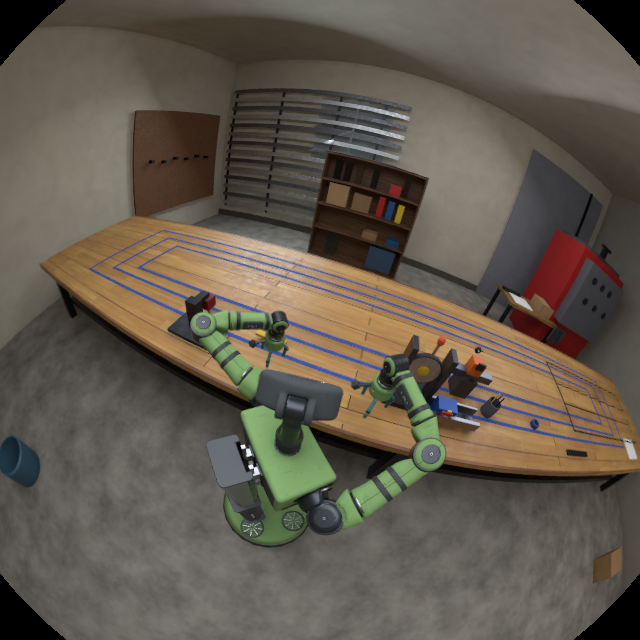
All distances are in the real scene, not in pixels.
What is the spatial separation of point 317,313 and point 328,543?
1635mm

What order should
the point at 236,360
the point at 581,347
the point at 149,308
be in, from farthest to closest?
the point at 581,347 → the point at 149,308 → the point at 236,360

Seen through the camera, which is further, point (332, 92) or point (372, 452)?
point (332, 92)

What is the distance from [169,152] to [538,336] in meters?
7.720

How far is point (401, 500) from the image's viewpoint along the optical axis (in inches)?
58.01

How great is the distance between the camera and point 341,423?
107.3cm

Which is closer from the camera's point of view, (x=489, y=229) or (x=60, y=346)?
(x=60, y=346)

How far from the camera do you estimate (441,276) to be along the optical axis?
5039 millimetres

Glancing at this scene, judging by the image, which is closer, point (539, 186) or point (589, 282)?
point (589, 282)

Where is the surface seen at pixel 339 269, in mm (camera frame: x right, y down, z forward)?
(185, -480, 2302)

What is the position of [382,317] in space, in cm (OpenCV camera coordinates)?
(47.0, -1.9, 181.0)

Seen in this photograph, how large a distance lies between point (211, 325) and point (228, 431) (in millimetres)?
1346

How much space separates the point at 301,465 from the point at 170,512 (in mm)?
1471

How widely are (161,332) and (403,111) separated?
526.3 cm

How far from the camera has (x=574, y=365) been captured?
6.222ft

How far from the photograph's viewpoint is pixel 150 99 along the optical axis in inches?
86.74

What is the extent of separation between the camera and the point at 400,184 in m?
3.580

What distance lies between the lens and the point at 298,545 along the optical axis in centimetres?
113.3

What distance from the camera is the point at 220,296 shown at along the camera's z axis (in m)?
1.630

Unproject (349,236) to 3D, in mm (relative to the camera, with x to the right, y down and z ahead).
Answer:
(517, -1463, 4124)

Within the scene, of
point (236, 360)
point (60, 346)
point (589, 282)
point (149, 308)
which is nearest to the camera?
point (236, 360)

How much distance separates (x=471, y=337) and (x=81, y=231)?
204.53 inches

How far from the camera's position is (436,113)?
3.161 m
